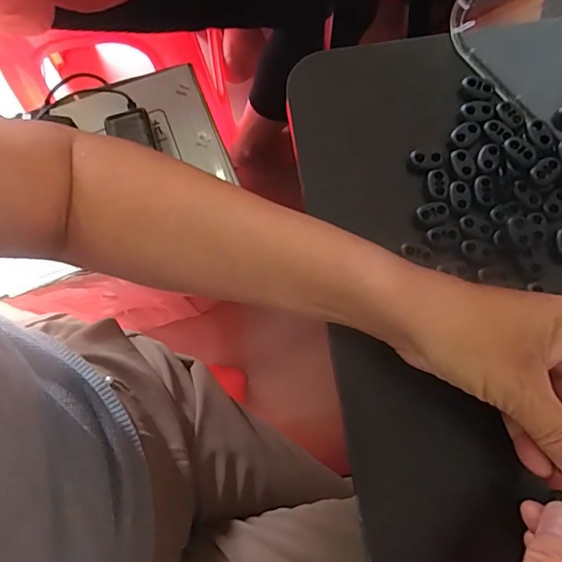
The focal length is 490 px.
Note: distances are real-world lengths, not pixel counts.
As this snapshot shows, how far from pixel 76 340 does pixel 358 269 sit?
0.28 meters

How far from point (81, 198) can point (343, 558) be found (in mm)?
323

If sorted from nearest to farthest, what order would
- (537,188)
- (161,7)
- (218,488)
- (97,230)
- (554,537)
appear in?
1. (554,537)
2. (97,230)
3. (537,188)
4. (218,488)
5. (161,7)

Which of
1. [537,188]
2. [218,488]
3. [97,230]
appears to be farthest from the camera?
[218,488]

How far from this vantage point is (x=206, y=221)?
0.26 meters

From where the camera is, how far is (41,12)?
1.999ft

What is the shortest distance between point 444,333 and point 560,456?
0.08 m

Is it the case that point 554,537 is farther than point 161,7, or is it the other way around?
point 161,7

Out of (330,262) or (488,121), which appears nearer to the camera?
(330,262)

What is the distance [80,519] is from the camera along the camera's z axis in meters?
0.27

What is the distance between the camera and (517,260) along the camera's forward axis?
29.9 cm

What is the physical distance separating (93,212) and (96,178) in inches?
0.73

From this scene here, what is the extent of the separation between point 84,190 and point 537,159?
0.884ft

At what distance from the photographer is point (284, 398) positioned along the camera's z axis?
1.14 m

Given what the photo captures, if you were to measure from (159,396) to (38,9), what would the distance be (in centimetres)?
50.2

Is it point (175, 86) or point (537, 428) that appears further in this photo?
point (175, 86)

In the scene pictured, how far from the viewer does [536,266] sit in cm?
29.9

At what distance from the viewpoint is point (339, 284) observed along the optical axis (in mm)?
246

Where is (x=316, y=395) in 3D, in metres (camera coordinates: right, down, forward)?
(0.081, 0.263, 1.129)

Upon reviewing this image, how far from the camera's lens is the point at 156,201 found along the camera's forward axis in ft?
0.86

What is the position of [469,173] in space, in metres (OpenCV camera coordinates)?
(0.120, -0.068, 0.312)

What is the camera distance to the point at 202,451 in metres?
0.43

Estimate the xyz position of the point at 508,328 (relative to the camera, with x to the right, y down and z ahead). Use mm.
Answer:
(104, 22, 224)
